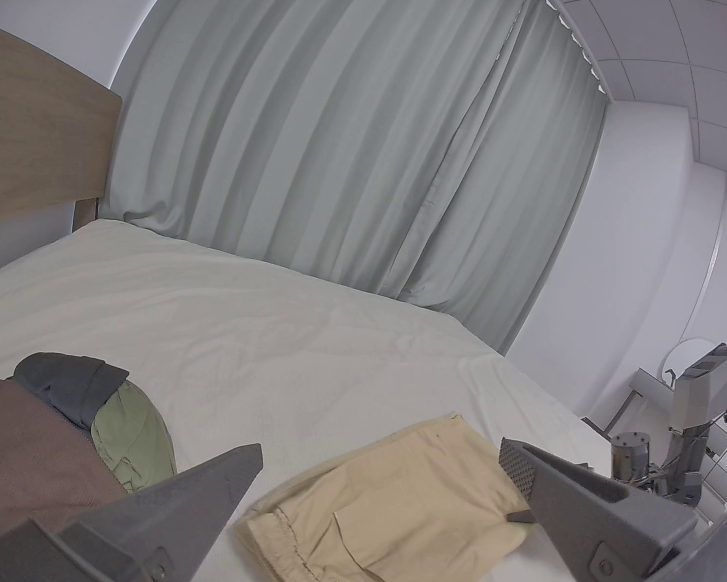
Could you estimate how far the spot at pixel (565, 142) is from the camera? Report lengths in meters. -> about 1.413 meters
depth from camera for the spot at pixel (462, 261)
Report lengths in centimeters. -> about 151.9 centimeters
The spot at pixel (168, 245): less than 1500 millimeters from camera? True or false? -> true
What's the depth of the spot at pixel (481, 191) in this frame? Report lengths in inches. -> about 53.0 inches
